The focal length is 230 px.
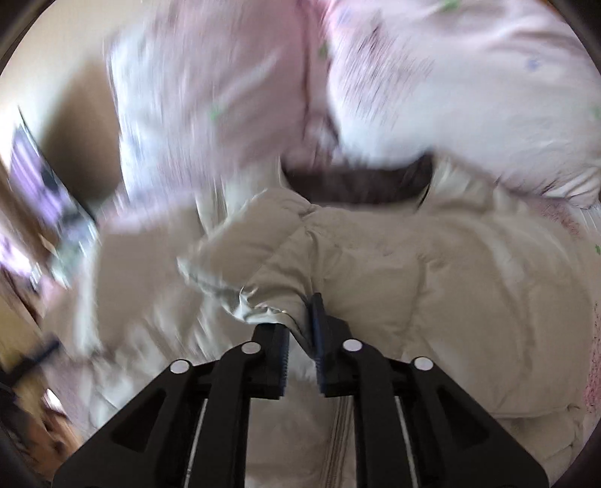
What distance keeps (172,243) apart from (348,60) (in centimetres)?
31.1

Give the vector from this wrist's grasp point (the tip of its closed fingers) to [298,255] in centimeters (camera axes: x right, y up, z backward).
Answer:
(-0.3, 3.0, -0.6)

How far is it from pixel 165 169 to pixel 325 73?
0.926 ft

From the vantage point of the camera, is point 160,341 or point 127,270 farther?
point 127,270

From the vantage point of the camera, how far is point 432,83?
16.5cm

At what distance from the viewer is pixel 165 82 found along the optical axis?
0.24 metres

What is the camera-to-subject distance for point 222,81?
23.4 cm

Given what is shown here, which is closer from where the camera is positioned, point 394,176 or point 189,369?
point 189,369

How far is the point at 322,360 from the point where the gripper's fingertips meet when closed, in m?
0.06

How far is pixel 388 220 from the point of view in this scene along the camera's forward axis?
0.20m

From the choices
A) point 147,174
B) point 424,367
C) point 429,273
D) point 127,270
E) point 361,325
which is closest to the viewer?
point 424,367

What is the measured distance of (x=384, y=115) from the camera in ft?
0.72

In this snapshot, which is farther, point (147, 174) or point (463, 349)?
point (147, 174)

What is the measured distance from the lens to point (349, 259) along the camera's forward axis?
0.16m

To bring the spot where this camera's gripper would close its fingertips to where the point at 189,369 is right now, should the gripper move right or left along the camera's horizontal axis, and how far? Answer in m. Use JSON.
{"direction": "left", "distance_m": 0.039}

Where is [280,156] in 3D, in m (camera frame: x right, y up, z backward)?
(-0.027, 0.119, -0.294)

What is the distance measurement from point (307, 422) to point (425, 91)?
308mm

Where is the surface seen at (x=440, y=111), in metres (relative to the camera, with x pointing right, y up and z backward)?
(0.146, 0.140, -0.179)

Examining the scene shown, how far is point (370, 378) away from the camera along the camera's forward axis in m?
0.06

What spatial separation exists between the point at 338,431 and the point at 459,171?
25.6cm

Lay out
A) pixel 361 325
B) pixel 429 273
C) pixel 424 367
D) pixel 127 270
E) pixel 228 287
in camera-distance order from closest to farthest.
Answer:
pixel 424 367 < pixel 228 287 < pixel 361 325 < pixel 429 273 < pixel 127 270

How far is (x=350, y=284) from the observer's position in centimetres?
14.8

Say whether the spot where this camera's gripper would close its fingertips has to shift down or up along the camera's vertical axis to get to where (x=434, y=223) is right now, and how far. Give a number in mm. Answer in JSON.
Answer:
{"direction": "up", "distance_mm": 57}

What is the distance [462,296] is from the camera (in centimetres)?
14.4

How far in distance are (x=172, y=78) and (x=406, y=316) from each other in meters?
0.40

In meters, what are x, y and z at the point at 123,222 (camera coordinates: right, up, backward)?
(-0.386, 0.049, -0.392)

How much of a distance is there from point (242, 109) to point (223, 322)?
25.1 cm
